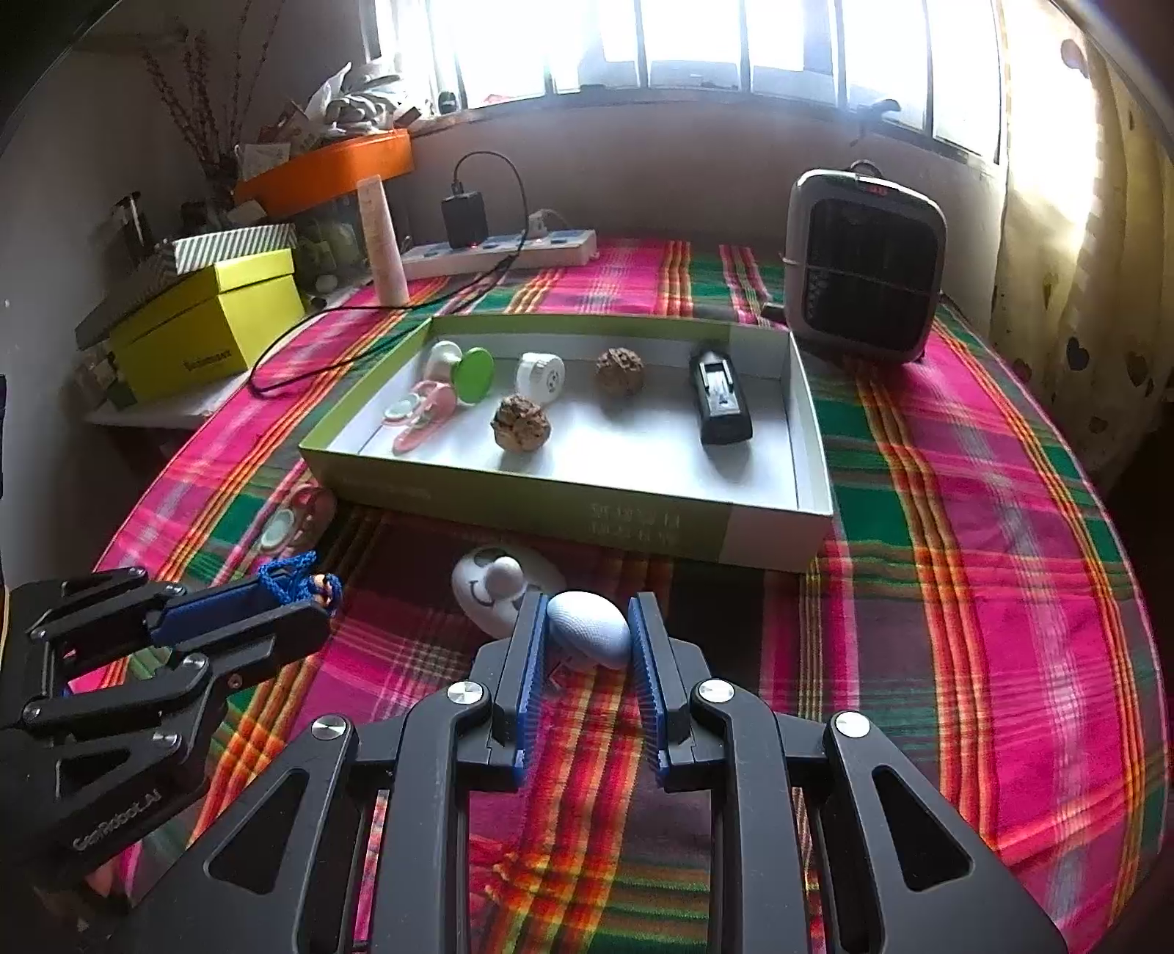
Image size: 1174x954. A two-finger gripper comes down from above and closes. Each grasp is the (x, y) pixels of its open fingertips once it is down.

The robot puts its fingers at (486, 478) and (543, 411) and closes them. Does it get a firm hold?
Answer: Yes

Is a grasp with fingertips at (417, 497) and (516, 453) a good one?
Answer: No

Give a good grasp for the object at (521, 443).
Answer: [[475, 456], [572, 434]]

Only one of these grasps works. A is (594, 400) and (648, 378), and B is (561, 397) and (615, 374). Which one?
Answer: A

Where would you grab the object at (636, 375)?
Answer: [[577, 388], [663, 385]]

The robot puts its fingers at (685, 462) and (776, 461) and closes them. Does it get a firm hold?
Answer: No

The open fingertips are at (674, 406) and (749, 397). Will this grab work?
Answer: Yes

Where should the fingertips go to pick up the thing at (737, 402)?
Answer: [[675, 406], [752, 404]]

